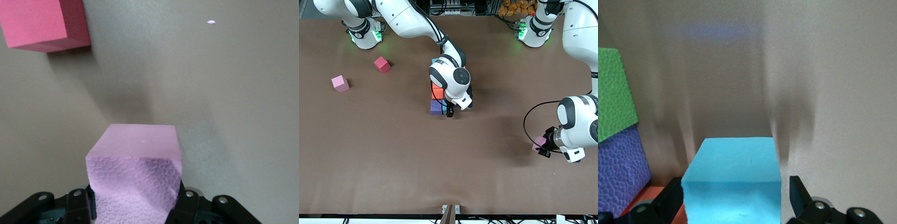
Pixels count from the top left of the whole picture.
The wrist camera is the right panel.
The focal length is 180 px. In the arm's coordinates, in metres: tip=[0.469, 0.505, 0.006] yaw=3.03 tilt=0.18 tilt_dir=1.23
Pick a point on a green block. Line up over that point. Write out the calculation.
Green block: at (614, 94)
Where the gripper would land: (737, 172)
Error right in the picture ~ -0.090 m
Error up in the picture ~ 0.081 m
Picture right, in the arm's axes = (cos(yaw), sin(yaw)) = (cos(3.03), sin(3.03)) = (-0.994, 0.111)
Picture up, in the arm's axes = (-sin(yaw), cos(yaw)) = (-0.111, -0.994)
Move = error right * picture right + error up * picture up = -0.090 * (-0.994, 0.111) + 0.081 * (-0.111, -0.994) = (0.080, -0.091) m
New position = tip + move = (0.469, 0.505) + (0.080, -0.091) = (0.549, 0.414) m
Distance to move = sqrt(0.080**2 + (-0.091)**2) = 0.121 m
Lined up before the move (within 0.02 m)? 0.121 >= 0.02, so no
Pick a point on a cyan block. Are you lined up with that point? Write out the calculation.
Cyan block: at (733, 179)
Where the gripper would land: (737, 172)
Error right in the picture ~ 0.003 m
Error up in the picture ~ 0.034 m (as if seen from straight overhead; perspective puts the point's pixel below the landing spot)
Picture right, in the arm's axes = (cos(yaw), sin(yaw)) = (cos(3.03), sin(3.03)) = (-0.994, 0.111)
Picture up, in the arm's axes = (-sin(yaw), cos(yaw)) = (-0.111, -0.994)
Move = error right * picture right + error up * picture up = 0.003 * (-0.994, 0.111) + 0.034 * (-0.111, -0.994) = (-0.007, -0.033) m
New position = tip + move = (0.469, 0.505) + (-0.007, -0.033) = (0.462, 0.472) m
Distance to move = sqrt((-0.007)**2 + (-0.033)**2) = 0.034 m
Lined up (within 0.02 m)? 0.034 >= 0.02, so no
